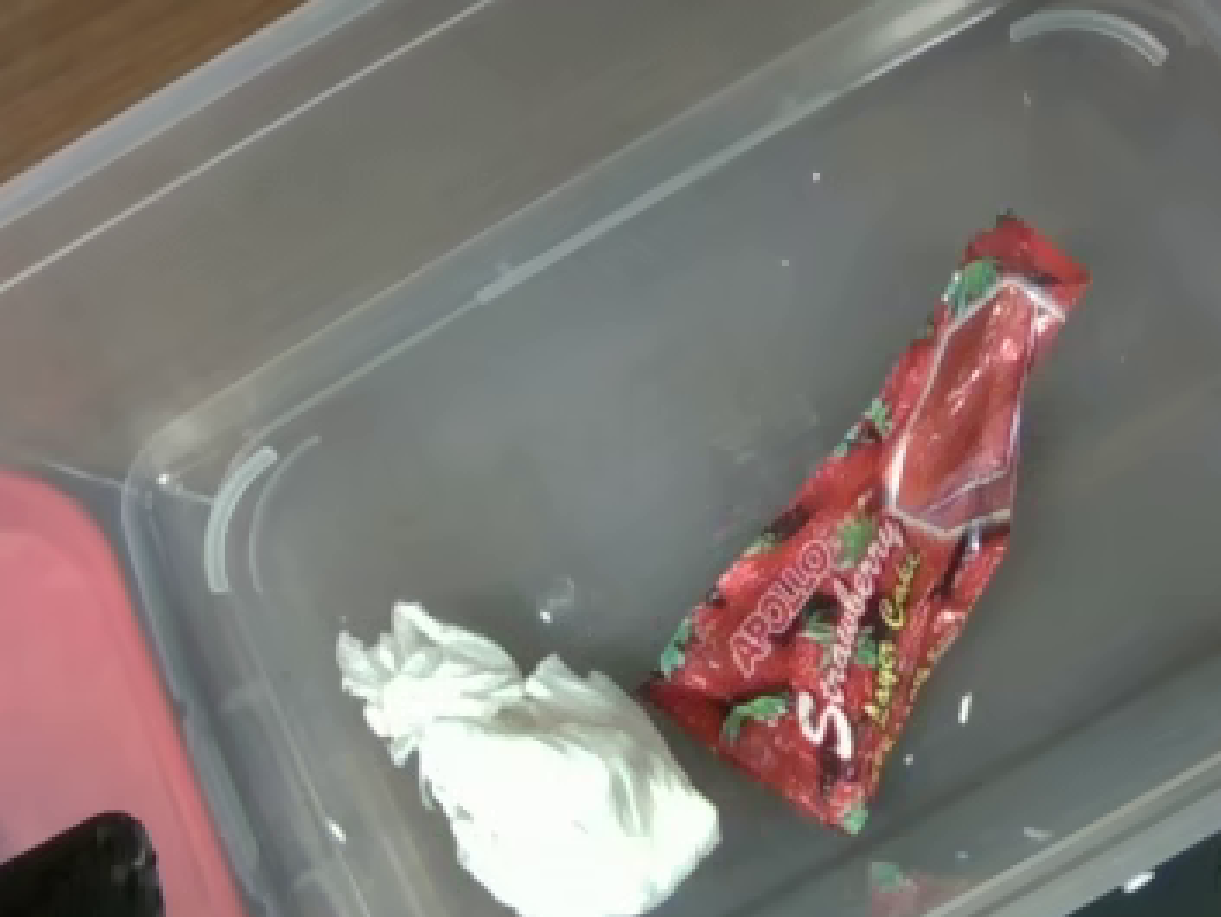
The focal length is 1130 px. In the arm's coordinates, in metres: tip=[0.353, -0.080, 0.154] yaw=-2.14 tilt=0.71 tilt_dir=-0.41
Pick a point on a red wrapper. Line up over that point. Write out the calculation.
Red wrapper: pixel (800, 655)
Where the gripper would land: (793, 809)
Error right in the picture ≈ 0.003 m
Error up in the picture ≈ 0.031 m
Picture right, in the arm's axes = (cos(yaw), sin(yaw)) = (cos(-2.14), sin(-2.14)) = (-0.539, -0.842)
Picture up, in the arm's axes = (-sin(yaw), cos(yaw)) = (0.842, -0.539)
Move = error right × picture right + error up × picture up = 0.003 × (-0.539, -0.842) + 0.031 × (0.842, -0.539) = (0.024, -0.019) m
Target = tip + move = (0.353, -0.080) + (0.024, -0.019) = (0.377, -0.099) m
Distance to move = √(0.024² + (-0.019)²) = 0.031 m
Lined up before the move (within 0.02 m)? 0.031 ≥ 0.02, so no
